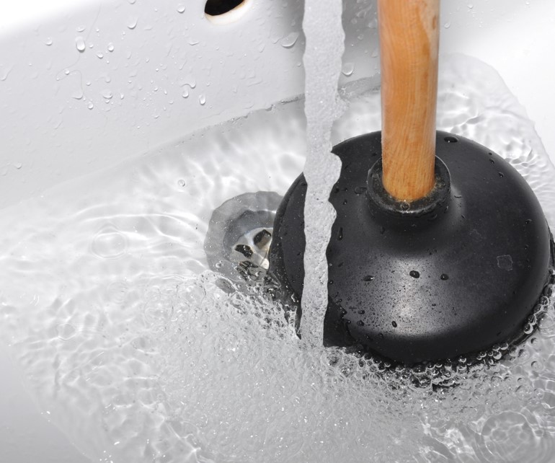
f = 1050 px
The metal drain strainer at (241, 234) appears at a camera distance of 509 millimeters.
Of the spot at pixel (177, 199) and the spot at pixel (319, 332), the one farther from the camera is the spot at pixel (177, 199).
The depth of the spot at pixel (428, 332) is 406 millimeters.
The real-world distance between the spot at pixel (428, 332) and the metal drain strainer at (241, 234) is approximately 133 millimeters.
